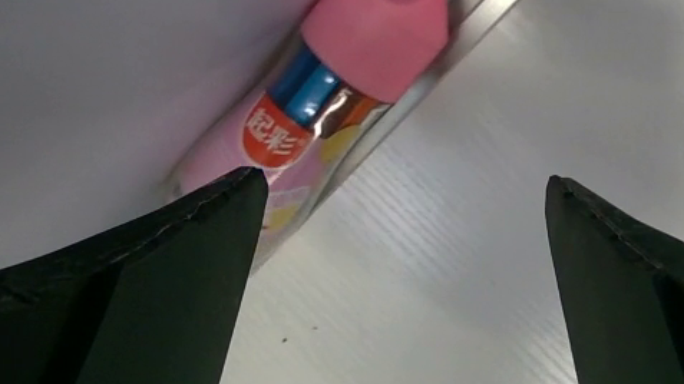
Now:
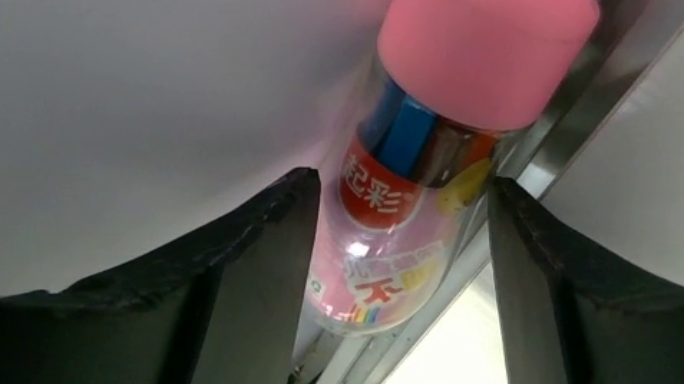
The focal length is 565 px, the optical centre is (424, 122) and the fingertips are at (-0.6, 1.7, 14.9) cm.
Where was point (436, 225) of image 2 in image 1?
[311, 171]
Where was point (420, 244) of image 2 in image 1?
[295, 186]
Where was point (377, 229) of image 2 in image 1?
[269, 168]
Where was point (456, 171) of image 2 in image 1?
[340, 127]
